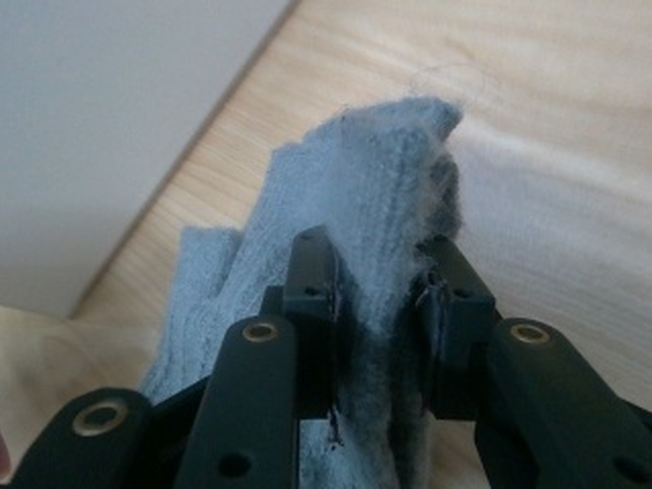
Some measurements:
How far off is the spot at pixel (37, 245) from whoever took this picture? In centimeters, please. Close to 20.2 centimeters.
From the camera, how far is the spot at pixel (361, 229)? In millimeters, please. It's 93 millimeters away.
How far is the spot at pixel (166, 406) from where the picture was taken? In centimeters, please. Roughly 6.4 centimeters.
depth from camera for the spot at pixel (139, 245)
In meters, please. Looks like 0.227 meters.
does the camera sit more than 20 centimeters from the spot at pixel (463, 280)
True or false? False.
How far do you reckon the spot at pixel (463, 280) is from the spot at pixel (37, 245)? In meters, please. Roughly 0.199 meters in a straight line.
